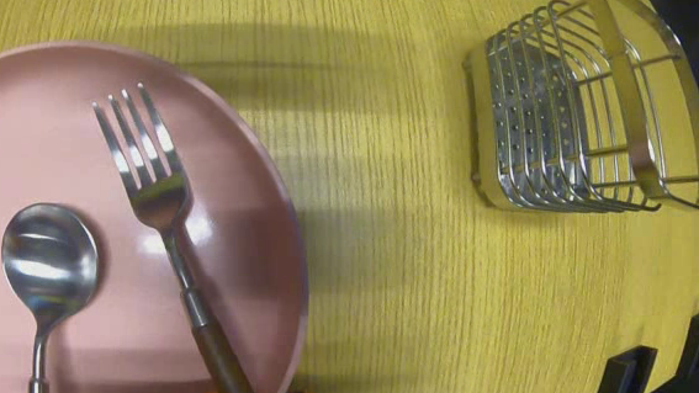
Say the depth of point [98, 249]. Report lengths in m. About 0.130 meters
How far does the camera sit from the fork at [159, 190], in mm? About 137 millimeters
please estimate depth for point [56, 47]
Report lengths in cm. About 11.3 centimeters
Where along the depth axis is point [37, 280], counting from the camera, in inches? About 4.5 inches
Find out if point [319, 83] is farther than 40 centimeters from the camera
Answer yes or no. No
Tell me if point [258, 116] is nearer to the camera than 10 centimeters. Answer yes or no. No
